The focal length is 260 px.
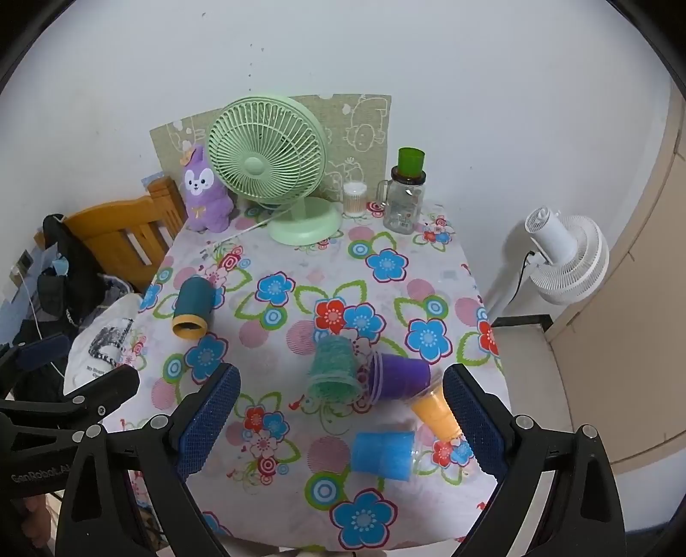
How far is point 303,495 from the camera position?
0.891 feet

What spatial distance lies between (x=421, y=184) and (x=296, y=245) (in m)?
0.293

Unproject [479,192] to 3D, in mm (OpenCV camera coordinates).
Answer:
(388, -284, 629)

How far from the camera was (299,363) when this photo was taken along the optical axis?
0.395 meters

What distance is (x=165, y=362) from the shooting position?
0.389 m

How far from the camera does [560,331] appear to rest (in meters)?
1.042

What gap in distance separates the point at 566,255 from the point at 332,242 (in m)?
0.640

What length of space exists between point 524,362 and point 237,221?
4.675ft

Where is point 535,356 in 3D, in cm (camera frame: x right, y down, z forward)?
(105.2, 34.0, 111.8)

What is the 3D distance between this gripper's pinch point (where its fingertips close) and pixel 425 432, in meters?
0.276

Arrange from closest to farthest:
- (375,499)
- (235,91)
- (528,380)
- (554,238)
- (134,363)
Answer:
(375,499), (134,363), (235,91), (554,238), (528,380)

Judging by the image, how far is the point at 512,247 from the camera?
78.2 centimetres

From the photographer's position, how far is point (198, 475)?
276 mm

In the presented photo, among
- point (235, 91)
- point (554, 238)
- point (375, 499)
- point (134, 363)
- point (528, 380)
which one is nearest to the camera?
point (375, 499)

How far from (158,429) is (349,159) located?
0.636 metres

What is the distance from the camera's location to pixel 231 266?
529mm

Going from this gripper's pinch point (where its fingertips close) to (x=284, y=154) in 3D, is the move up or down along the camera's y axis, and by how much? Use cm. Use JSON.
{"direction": "up", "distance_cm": 24.7}

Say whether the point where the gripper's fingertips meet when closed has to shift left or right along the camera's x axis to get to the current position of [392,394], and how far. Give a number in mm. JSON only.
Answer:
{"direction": "right", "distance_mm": 64}

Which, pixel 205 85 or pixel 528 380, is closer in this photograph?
pixel 205 85

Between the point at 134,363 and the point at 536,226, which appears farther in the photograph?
the point at 536,226

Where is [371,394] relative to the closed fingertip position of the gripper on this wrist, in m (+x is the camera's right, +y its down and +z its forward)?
(0.037, 0.088, 0.178)

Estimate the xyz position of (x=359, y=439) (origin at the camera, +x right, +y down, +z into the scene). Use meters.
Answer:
(0.022, 0.174, 0.281)

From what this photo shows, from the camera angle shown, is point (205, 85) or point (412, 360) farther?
point (205, 85)

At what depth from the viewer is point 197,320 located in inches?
15.39

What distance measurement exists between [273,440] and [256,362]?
0.129 meters

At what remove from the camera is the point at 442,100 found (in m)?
0.444

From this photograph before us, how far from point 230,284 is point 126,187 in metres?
0.541
